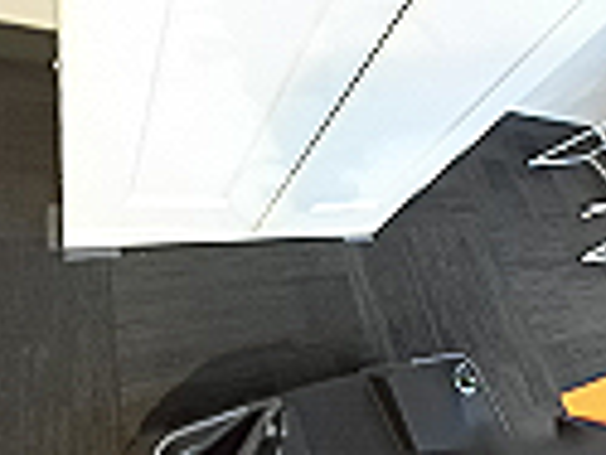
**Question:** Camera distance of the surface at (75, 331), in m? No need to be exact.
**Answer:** That's 0.87 m.

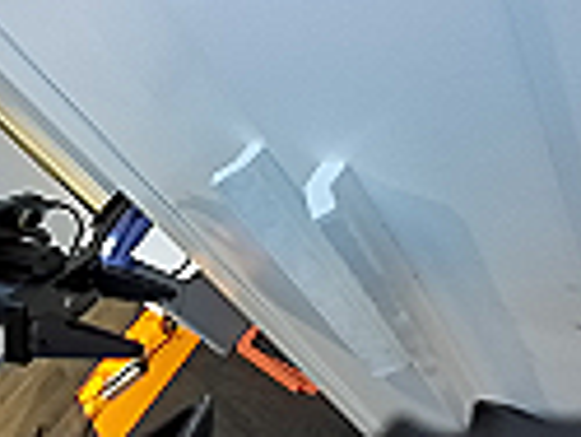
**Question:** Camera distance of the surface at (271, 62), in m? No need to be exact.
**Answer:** That's 0.15 m.

